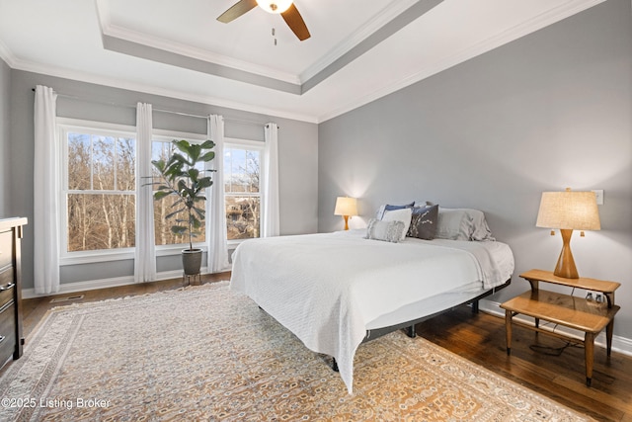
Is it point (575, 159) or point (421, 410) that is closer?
point (421, 410)

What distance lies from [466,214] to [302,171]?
10.3 ft

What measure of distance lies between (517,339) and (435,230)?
1123mm

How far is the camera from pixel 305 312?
173 centimetres

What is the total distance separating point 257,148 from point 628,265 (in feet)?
15.0

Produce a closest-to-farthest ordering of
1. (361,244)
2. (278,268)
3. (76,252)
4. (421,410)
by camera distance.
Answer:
(421,410) < (278,268) < (361,244) < (76,252)

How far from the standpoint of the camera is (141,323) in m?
2.50

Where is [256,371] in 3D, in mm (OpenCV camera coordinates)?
(-388, 1040, 1795)

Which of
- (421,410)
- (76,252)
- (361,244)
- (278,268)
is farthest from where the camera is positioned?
(76,252)

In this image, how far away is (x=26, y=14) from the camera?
2340 mm

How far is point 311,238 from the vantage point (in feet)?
9.36

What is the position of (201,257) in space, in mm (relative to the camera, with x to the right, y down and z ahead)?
(-1671, 680, 4047)

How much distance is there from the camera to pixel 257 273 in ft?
7.83

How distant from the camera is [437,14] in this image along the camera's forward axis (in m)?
2.36

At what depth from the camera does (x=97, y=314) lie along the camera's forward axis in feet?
8.88

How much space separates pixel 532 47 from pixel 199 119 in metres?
4.14

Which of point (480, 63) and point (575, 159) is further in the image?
point (480, 63)

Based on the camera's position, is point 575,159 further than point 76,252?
No

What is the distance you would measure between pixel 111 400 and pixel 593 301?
3.18m

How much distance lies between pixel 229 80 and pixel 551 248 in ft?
13.1

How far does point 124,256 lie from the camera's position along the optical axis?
12.3 feet

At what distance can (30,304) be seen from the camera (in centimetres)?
300

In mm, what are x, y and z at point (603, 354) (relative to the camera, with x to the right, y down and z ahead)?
(2099, 1044, 2014)
